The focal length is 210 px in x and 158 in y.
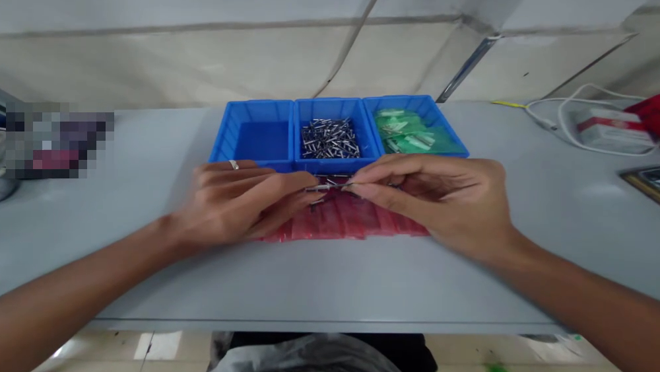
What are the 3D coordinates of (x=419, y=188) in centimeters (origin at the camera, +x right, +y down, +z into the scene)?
(7.7, 0.2, 19.5)

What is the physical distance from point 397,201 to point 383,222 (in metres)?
0.095

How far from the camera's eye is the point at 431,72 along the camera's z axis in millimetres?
401

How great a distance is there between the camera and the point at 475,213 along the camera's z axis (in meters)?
0.147

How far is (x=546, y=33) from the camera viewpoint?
294mm

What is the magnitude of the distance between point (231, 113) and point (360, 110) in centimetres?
18.5

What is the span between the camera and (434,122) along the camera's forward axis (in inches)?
11.65

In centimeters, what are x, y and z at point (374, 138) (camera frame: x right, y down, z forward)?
(5.3, -7.8, 25.9)

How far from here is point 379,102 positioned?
12.05 inches

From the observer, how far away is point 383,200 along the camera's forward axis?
5.98 inches

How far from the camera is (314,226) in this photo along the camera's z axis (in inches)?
8.86

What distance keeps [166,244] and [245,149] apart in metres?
0.204

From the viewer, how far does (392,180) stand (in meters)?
0.202

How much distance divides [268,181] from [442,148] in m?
0.227

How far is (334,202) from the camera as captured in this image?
248 millimetres

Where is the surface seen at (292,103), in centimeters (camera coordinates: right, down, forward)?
(-5.4, -15.8, 28.1)
